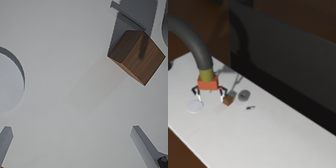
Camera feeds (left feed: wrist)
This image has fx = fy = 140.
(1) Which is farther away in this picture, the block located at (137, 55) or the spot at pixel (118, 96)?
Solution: spot at pixel (118, 96)
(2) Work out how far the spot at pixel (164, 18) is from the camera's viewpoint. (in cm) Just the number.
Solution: 16.6
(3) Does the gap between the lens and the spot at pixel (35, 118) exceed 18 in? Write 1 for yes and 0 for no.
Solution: 0
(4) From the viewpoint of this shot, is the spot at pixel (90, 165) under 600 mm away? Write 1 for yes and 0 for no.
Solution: 1
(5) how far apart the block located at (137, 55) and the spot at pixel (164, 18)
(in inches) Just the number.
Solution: 3.7
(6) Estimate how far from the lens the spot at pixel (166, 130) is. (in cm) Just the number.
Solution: 24.8
